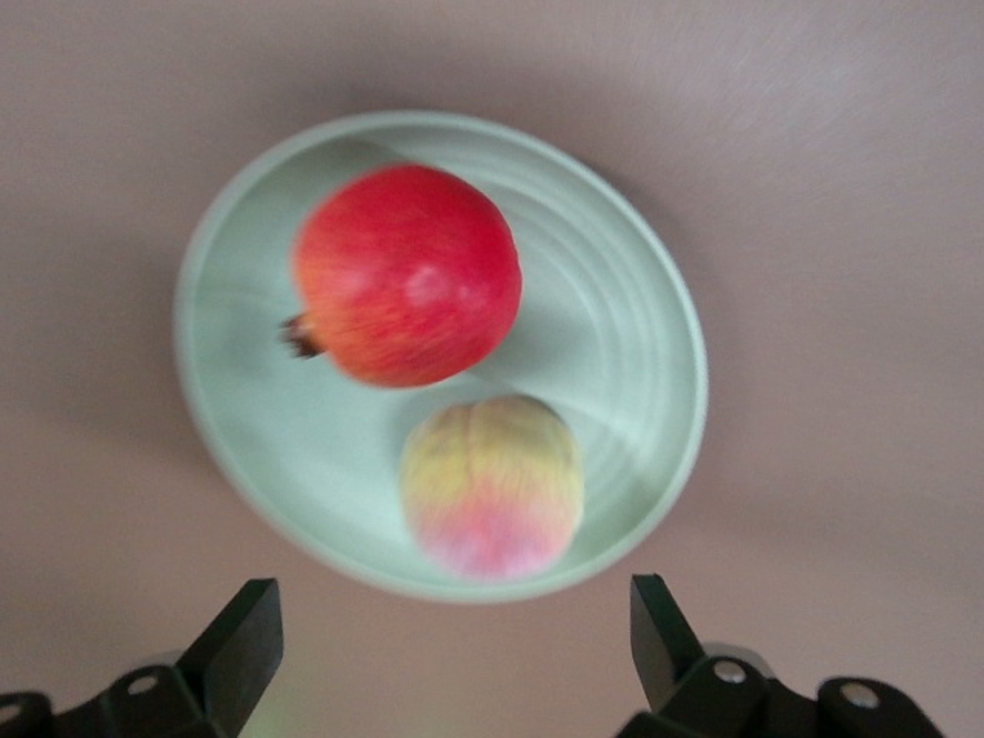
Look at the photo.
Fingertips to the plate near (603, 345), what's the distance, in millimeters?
122

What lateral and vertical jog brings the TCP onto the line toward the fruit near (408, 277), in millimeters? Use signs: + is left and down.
(16, -86)

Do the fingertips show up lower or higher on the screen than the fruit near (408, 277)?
lower

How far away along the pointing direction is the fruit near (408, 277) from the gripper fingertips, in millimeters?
29

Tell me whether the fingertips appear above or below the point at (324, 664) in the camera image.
above

